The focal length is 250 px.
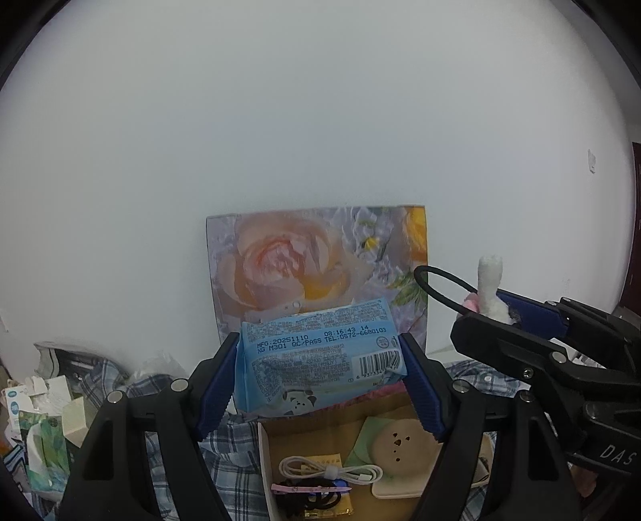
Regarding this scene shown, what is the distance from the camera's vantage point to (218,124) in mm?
260

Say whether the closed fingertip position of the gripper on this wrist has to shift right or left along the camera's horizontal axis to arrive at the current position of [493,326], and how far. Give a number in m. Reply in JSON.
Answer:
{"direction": "right", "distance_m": 0.065}

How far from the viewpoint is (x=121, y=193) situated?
0.840ft

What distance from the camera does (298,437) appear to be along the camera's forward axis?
278 millimetres

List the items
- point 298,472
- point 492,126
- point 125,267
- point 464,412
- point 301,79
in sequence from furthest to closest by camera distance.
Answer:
1. point 492,126
2. point 125,267
3. point 301,79
4. point 298,472
5. point 464,412

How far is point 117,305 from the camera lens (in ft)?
0.980

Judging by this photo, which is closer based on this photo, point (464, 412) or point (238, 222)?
point (464, 412)

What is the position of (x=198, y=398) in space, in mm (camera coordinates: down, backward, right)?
(41, -65, -39)

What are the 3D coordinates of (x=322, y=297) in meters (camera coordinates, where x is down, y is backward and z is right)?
(0.034, -0.311, 0.002)

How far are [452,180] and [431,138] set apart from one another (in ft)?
0.255

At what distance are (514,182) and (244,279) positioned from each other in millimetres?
535

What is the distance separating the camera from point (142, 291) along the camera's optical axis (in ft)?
0.992

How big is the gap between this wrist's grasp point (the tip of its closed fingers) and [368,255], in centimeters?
20.1

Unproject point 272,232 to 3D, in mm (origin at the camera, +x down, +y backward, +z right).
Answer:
(-47, -298, -60)

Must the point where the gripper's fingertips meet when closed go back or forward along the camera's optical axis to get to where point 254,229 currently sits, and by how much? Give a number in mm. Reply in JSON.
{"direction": "forward", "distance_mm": 165}

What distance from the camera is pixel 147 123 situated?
0.771ft

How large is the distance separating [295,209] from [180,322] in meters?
0.241

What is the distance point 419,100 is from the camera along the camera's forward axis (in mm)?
293

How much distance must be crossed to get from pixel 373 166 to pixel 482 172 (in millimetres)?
224

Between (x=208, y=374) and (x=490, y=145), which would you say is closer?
(x=208, y=374)

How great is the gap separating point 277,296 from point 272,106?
25.0cm

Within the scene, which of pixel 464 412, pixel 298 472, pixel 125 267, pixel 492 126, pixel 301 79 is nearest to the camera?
pixel 464 412

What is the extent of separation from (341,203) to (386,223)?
0.066 meters

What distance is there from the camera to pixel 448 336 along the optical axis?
1.445 ft

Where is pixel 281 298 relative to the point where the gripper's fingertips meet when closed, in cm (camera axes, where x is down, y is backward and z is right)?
(0.0, -17.5, -4.9)

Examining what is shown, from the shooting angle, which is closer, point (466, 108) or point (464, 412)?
point (464, 412)

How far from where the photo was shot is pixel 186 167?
26.9cm
